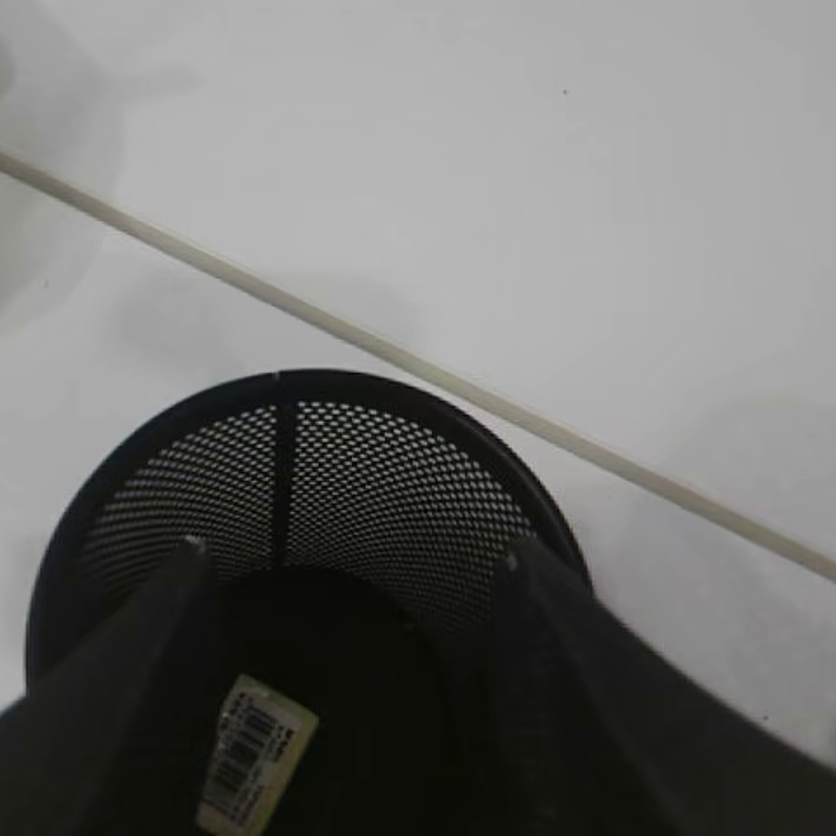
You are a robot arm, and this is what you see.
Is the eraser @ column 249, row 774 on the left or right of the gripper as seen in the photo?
left
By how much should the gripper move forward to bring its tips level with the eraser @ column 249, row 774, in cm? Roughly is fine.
4
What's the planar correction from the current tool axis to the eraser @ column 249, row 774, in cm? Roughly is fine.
2 left and 9 down
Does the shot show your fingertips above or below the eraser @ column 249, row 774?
above
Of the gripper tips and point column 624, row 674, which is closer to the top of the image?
the gripper tips
